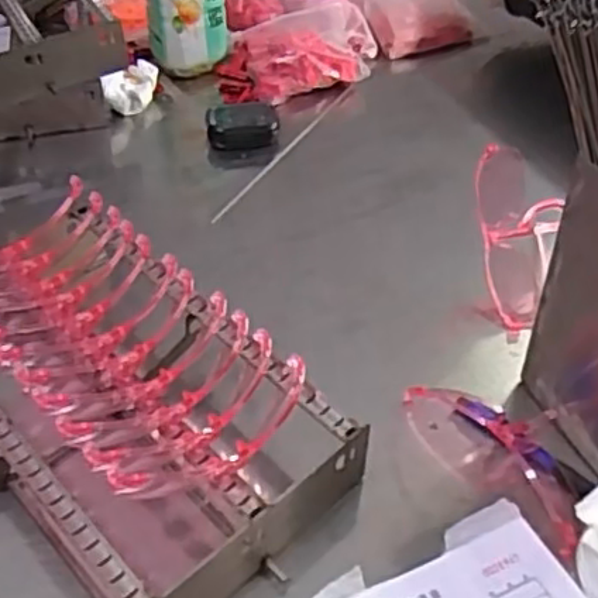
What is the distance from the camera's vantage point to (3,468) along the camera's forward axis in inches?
20.94

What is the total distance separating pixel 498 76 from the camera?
1071 mm

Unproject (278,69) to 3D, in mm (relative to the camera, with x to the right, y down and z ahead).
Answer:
(-23, -255, 896)

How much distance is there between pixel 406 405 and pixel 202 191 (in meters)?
0.569

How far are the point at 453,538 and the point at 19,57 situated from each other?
576mm

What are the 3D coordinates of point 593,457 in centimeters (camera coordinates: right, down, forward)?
(19.8, 10.5, 59.0)

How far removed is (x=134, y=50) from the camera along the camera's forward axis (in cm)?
95.7

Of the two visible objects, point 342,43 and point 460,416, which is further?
point 342,43

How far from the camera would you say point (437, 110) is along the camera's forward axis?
0.908 m

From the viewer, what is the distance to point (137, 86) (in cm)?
87.0

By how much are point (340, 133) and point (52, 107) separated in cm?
30.7

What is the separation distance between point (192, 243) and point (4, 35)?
40.6 centimetres

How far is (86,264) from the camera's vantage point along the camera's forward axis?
23.09 inches

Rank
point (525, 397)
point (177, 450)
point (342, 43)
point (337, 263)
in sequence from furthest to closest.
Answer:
point (342, 43) > point (337, 263) > point (525, 397) > point (177, 450)

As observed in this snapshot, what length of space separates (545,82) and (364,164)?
0.393 metres

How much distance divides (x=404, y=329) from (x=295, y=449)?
127mm

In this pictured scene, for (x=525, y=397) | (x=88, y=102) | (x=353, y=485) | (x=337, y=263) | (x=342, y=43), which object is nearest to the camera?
(x=353, y=485)

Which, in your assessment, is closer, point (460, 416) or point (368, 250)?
point (460, 416)

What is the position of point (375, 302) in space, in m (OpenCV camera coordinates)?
(0.061, 0.001, 0.672)

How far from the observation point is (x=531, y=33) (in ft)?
3.307

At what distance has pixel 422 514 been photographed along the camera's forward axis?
0.552m

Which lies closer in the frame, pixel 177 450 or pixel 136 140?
pixel 177 450

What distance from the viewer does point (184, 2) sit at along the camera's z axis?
2.819 ft
